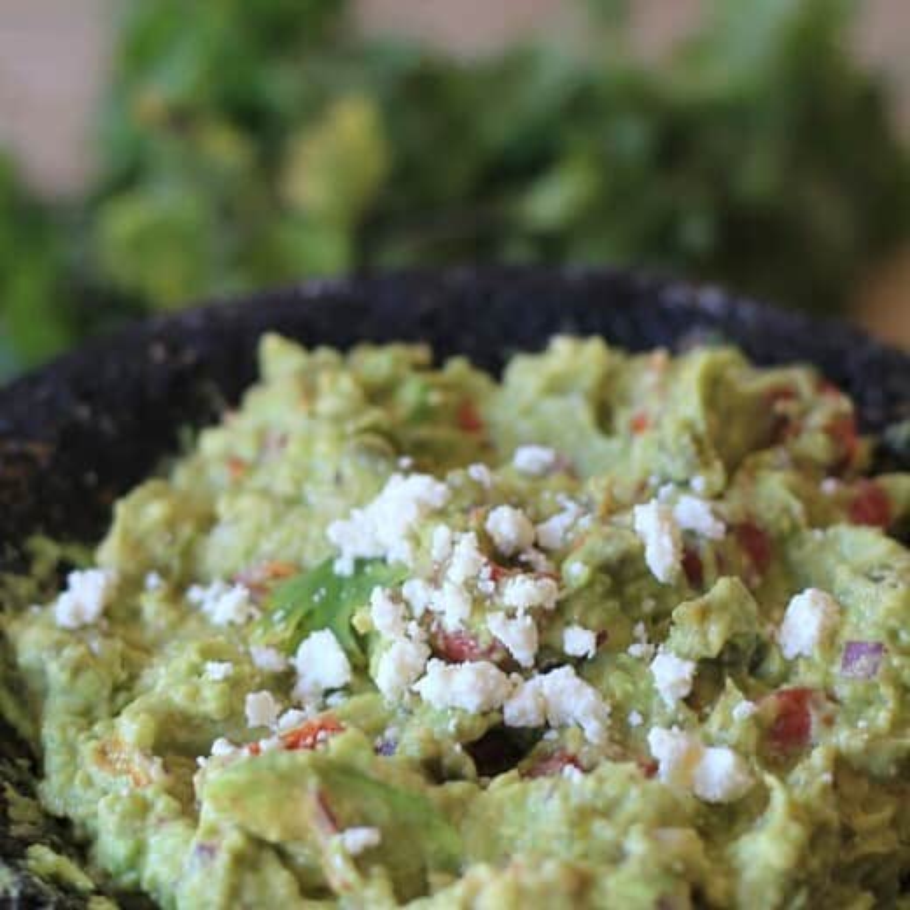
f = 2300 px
Input: Longest side of the cheese crumble at [658, 539] — how long?
Output: I'd say 12 mm.
Input: The length of the crumbled white cheese at [387, 522] is what?
Output: About 21 mm.
Input: i need the depth for the green herb leaf at [324, 604]
Output: Depth: 356 mm.
Input: I need the width of the crumbled white cheese at [387, 522].
Output: Approximately 11 mm.
